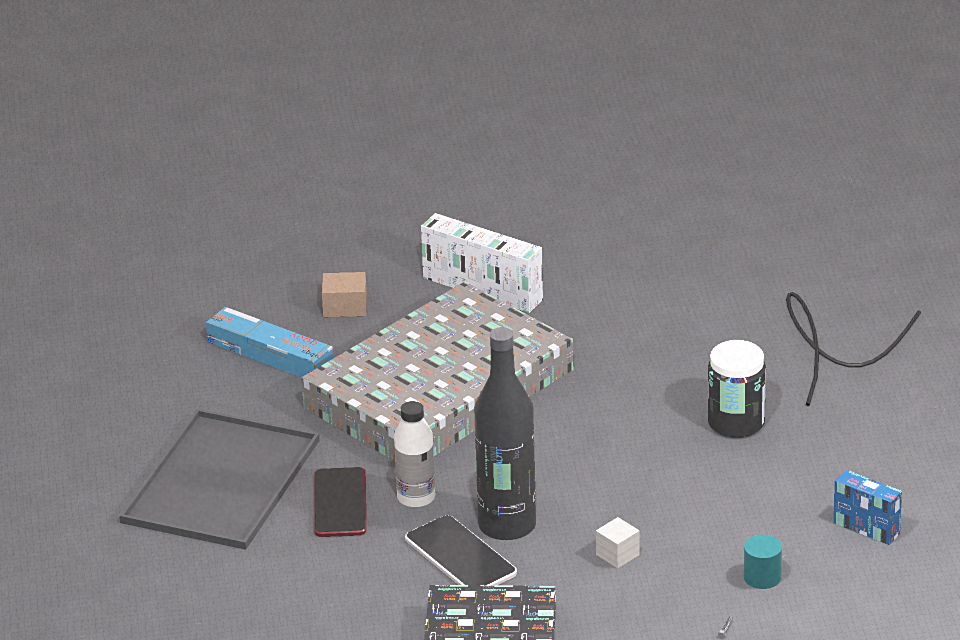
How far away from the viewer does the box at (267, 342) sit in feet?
17.5
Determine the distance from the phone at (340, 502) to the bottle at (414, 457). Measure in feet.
0.4
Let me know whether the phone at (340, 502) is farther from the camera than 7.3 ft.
yes
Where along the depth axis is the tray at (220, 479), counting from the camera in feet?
16.9
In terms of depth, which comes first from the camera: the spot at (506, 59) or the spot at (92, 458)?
spot at (92, 458)
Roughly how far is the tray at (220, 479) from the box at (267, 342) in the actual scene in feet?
0.9
